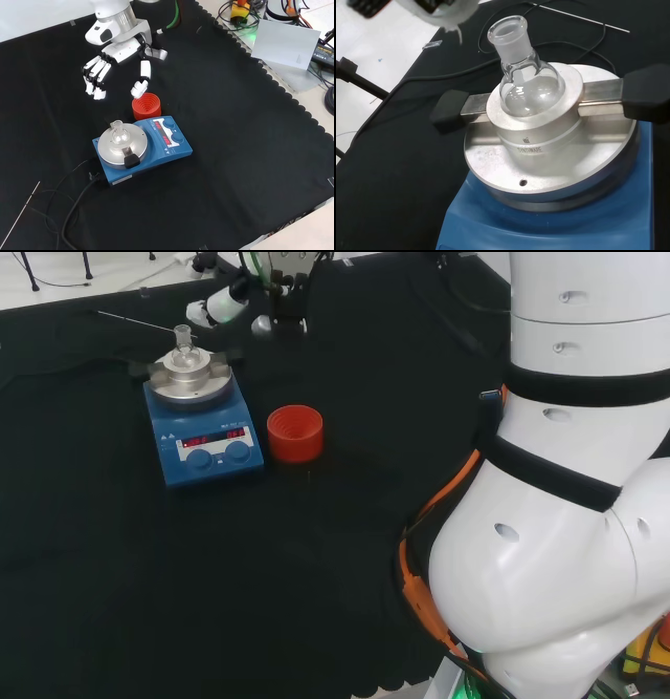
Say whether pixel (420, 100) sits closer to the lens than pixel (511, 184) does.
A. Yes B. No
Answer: B
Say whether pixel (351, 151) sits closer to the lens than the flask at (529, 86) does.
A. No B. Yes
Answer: A
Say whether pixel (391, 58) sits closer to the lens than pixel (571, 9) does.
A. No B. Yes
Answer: A
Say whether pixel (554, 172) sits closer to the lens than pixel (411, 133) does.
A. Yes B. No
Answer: A
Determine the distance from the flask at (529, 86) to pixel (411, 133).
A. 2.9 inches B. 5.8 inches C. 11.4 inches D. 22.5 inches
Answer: C
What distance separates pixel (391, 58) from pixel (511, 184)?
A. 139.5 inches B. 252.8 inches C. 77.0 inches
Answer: C
